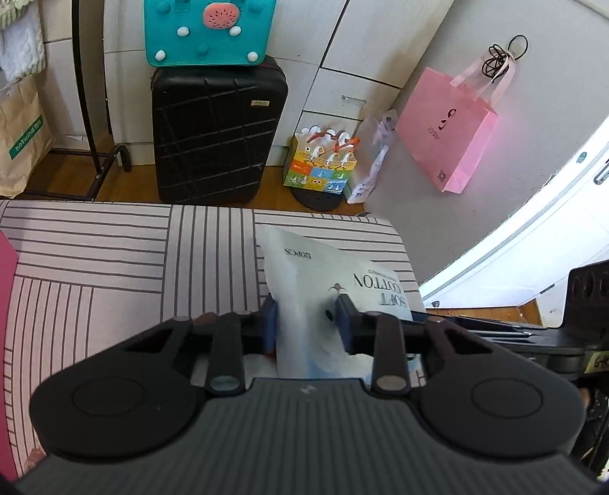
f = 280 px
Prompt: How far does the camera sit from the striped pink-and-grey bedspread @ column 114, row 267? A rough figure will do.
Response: 18 centimeters.

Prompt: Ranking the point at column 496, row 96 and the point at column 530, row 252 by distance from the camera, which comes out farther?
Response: The point at column 530, row 252.

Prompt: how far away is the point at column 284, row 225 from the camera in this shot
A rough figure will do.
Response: 25 centimeters.

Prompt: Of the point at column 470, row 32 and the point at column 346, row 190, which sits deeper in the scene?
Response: The point at column 346, row 190.

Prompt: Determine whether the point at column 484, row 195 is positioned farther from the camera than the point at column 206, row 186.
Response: No.

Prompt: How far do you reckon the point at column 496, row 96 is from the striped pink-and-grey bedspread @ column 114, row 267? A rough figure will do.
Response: 83 centimeters.

